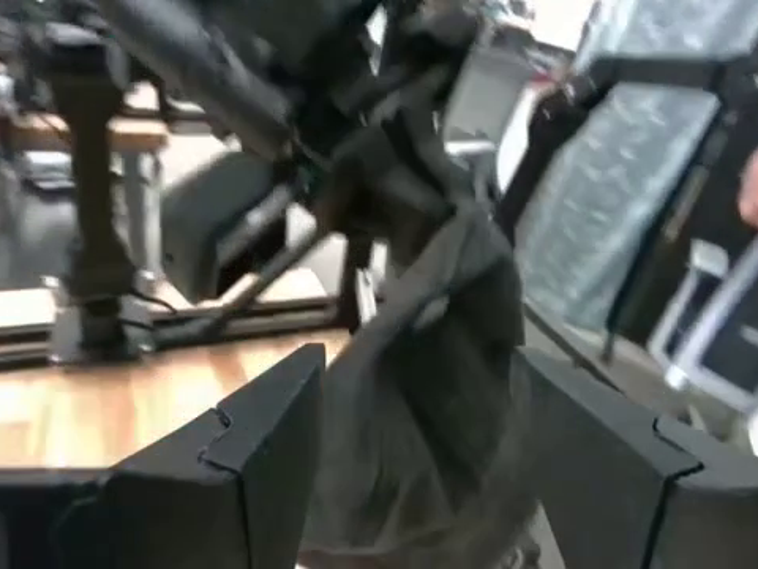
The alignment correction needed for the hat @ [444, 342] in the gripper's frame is 1.7cm to the right and 3.6cm down.
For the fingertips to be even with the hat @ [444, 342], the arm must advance 9.3cm.
